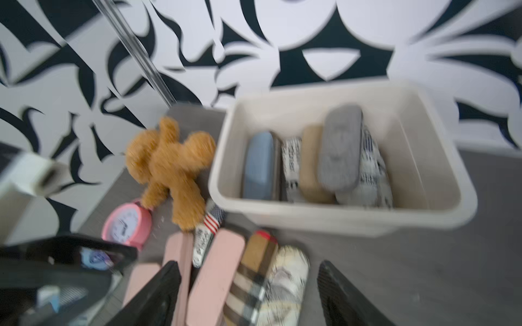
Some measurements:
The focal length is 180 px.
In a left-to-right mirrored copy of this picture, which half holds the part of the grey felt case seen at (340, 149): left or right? Left
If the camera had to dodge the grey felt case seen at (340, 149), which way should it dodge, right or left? Left
